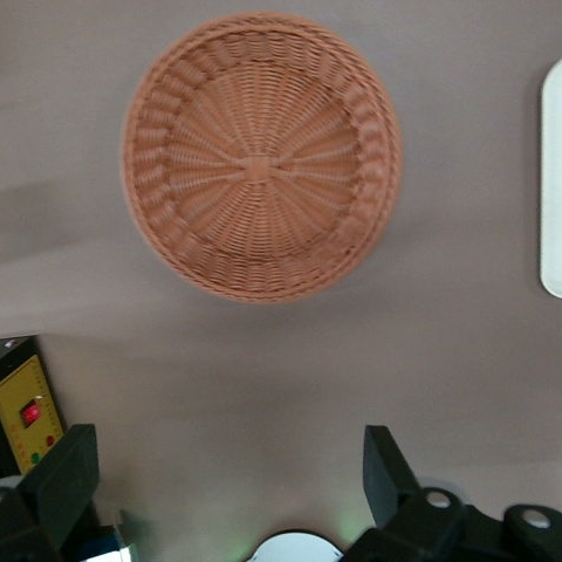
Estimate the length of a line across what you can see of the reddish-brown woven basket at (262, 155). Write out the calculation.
Physical size ≈ 28.7 cm
Opposite edges: (123, 157), (401, 157)
Size in pixels = 401 - 123 = 278 px
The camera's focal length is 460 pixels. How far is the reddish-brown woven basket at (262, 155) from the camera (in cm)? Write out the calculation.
Depth = focal length * physical size / size in pixels = 460 * 28.7 / 278 = 47.5 cm
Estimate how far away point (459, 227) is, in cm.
52.7
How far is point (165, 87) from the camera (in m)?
0.468
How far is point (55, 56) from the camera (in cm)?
50.5
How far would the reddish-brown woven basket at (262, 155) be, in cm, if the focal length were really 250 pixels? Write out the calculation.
Depth = focal length * physical size / size in pixels = 250 * 28.7 / 278 = 25.8 cm
